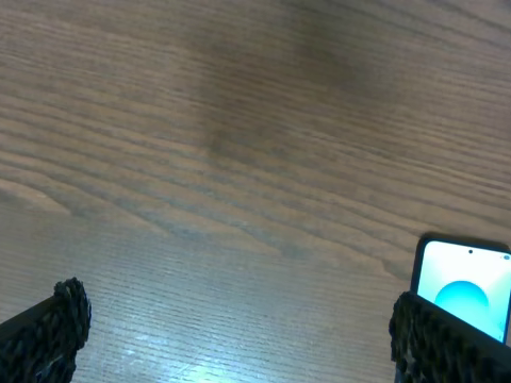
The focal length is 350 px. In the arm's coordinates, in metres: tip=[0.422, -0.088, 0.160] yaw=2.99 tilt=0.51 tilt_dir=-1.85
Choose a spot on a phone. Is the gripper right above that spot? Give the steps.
Phone: pixel (465, 266)
Going straight down, the gripper lands at: (223, 248)
Gap right in the picture ≈ 0.185 m
Gap up in the picture ≈ -0.013 m
Picture right, in the arm's axes = (cos(yaw), sin(yaw)) = (cos(2.99), sin(2.99)) = (-0.989, 0.151)
Picture up, in the arm's axes = (-sin(yaw), cos(yaw)) = (-0.151, -0.989)
Move = gap right * picture right + gap up * picture up = 0.185 * (-0.989, 0.151) + (-0.013) * (-0.151, -0.989) = (-0.181, 0.041) m
Goal = tip + move = (0.422, -0.088) + (-0.181, 0.041) = (0.241, -0.047) m
Distance to move = sqrt((-0.181)^2 + 0.041^2) = 0.186 m
Lined up (within 0.02 m)? 0.186 >= 0.02, so no
